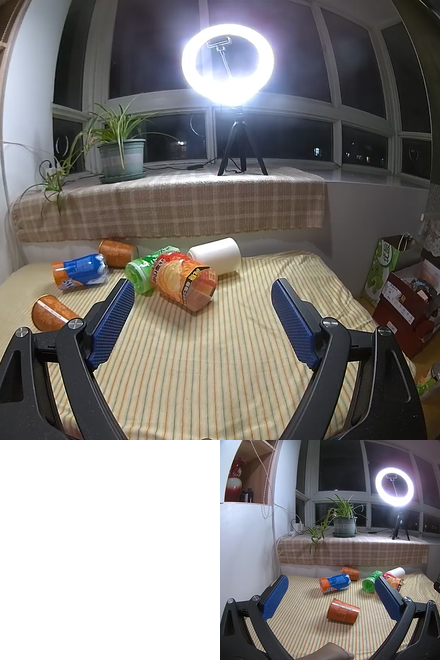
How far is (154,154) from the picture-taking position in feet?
3.76

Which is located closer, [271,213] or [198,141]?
[271,213]

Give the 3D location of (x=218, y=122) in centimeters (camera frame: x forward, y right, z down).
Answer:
(109.9, 0.1, -55.7)

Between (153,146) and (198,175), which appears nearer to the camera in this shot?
(198,175)

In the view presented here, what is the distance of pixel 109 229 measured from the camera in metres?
0.46

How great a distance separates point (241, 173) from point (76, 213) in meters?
0.45

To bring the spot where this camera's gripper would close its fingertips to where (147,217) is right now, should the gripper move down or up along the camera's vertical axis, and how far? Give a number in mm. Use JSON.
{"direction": "up", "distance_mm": 45}

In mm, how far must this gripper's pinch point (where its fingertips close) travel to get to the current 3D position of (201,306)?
230

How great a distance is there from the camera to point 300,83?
1.09 metres

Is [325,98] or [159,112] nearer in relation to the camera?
[159,112]

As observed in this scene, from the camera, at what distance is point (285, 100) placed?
1.11 meters

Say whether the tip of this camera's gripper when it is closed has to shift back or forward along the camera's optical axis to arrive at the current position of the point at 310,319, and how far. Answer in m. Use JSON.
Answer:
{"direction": "back", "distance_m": 0.051}

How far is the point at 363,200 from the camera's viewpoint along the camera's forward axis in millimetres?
521

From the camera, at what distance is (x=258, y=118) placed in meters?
1.14

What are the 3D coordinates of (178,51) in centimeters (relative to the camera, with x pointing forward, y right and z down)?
(93.2, -22.1, -101.7)

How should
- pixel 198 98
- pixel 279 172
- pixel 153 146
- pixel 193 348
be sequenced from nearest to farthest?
pixel 193 348, pixel 279 172, pixel 198 98, pixel 153 146

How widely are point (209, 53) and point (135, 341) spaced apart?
696 millimetres

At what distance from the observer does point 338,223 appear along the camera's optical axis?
21.12 inches

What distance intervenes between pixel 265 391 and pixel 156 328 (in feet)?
0.62

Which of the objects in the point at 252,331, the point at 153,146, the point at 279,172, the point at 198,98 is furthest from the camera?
the point at 153,146

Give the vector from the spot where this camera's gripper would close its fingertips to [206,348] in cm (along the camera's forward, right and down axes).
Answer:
(12.4, -0.8, 14.0)

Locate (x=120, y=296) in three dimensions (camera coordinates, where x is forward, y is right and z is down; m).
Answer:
(0.091, -0.050, 0.038)

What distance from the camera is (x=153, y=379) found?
19.4 cm

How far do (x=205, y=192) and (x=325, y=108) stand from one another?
121.8 centimetres

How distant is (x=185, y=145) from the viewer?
1149 millimetres

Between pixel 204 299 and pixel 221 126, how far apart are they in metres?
1.02

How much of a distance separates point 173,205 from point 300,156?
3.561 ft
